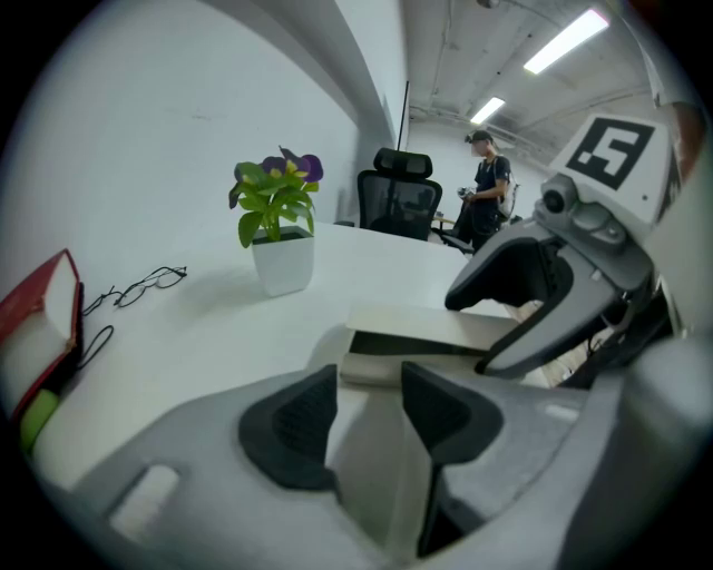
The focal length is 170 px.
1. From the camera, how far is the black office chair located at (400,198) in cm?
About 92.0 centimetres.
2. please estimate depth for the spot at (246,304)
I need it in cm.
About 17.1 centimetres.
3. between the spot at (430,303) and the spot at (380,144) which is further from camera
The spot at (380,144).
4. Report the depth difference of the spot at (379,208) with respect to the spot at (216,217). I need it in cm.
About 62.8 centimetres.
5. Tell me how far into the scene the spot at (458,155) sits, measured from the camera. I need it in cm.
About 287.9 centimetres.
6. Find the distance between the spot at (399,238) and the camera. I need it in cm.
About 46.3 centimetres.
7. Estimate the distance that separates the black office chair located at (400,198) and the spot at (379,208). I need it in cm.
About 14.0 centimetres.
